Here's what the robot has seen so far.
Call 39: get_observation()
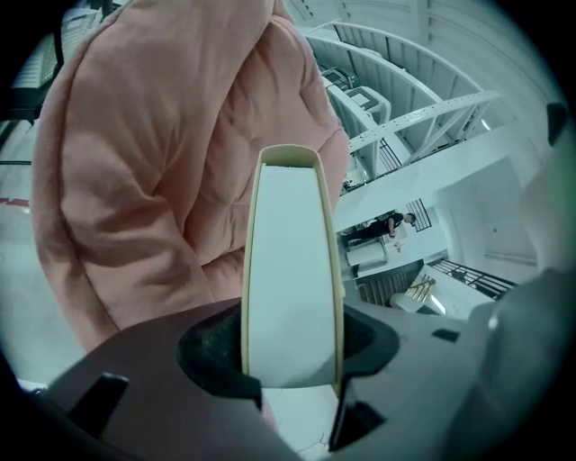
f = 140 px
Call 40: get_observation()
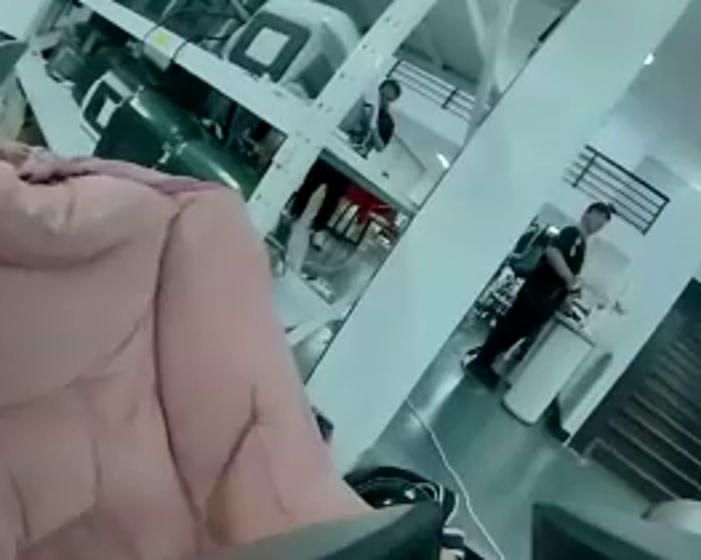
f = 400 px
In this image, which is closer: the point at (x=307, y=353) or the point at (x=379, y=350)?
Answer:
The point at (x=379, y=350).
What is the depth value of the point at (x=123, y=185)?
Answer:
Around 18.0 in.
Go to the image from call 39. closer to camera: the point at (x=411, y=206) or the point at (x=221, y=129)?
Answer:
The point at (x=221, y=129).
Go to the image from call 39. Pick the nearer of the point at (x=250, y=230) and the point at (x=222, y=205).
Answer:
The point at (x=250, y=230).
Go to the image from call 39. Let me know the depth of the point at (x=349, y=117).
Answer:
Around 24.0 in.
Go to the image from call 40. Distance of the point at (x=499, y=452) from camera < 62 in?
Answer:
No.
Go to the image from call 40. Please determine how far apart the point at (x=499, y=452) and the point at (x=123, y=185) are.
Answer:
Around 83.5 in.
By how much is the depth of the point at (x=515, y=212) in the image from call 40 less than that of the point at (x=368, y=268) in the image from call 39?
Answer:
58.1 in.
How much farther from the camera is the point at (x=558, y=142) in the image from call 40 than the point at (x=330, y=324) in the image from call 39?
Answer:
35.1 in.
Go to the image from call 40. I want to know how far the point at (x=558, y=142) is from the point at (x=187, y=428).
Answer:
Around 41.4 in.
